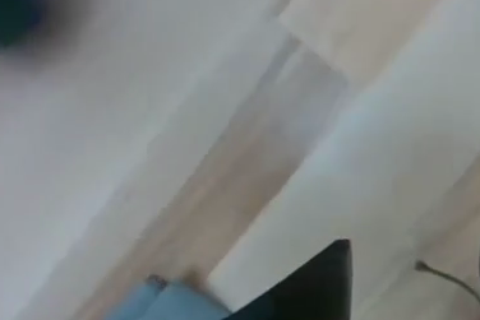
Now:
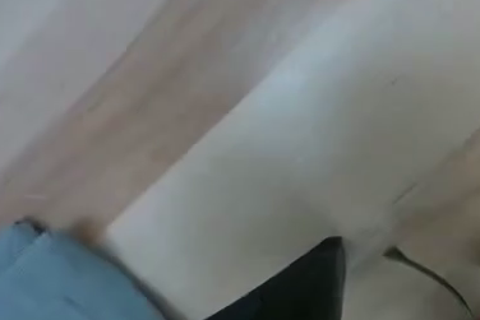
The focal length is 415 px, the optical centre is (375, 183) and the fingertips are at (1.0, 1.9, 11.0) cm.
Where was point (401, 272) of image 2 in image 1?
[429, 281]
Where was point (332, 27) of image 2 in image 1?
[356, 108]
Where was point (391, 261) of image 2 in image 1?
[420, 273]
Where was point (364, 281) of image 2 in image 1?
[401, 292]
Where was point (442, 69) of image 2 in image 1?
[436, 126]
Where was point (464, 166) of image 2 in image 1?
[463, 194]
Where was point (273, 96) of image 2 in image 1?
[320, 160]
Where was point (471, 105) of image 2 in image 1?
[461, 148]
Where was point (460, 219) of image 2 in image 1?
[468, 234]
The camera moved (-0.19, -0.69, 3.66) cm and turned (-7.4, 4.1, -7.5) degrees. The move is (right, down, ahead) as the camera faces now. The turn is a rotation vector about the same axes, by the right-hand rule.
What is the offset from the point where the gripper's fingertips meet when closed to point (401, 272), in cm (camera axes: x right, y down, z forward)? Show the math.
Same point in image 1: (429, 281)
Lens distortion: small
With the camera's turn undone = (429, 281) rotated by (7.4, -4.1, 7.5) degrees = (389, 230)
Parallax in y = 230 - 272 = -42 px
Pixels from centre = 230 - 183 = 47 px
Depth = (focal length × move down - pixels from centre × move ahead) / parallax = (415 × (-0.69) - 47 × 3.66) / (-42) = (-286.35 - 172.02) / (-42) = -458.37 / (-42) = 10.9 cm
Right of the camera = (x - centre x) × depth / focal length = (401 - 375) × 10.9 / 415 = 0.7 cm
Down from the camera = (y - centre y) × depth / focal length = (272 - 183) × 10.9 / 415 = 2.3 cm
Offset = (right, down, depth) - fingertips = (0.7, 2.3, 10.9) - (1.0, 1.9, 11.0) = (-0.3, 0.4, -0.1) cm
If I closed now, would that point be between the fingertips? yes
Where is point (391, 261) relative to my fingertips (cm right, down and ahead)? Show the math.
Same point in image 1: (420, 273)
Lens distortion: small
With the camera's turn undone = (420, 273) rotated by (7.4, -4.1, 7.5) degrees = (381, 221)
Parallax in y = 221 - 261 = -40 px
Pixels from centre = 221 - 183 = 38 px
Depth = (focal length × move down - pixels from centre × move ahead) / parallax = (415 × (-0.69) - 38 × 3.66) / (-40) = (-286.35 - 139.08) / (-40) = -425.43 / (-40) = 10.6 cm
Right of the camera = (x - centre x) × depth / focal length = (391 - 375) × 10.6 / 415 = 0.4 cm
Down from the camera = (y - centre y) × depth / focal length = (261 - 183) × 10.6 / 415 = 2.0 cm
Offset = (right, down, depth) - fingertips = (0.4, 2.0, 10.6) - (1.0, 1.9, 11.0) = (-0.6, 0.1, -0.4) cm
If I closed now, would that point be between the fingertips? yes
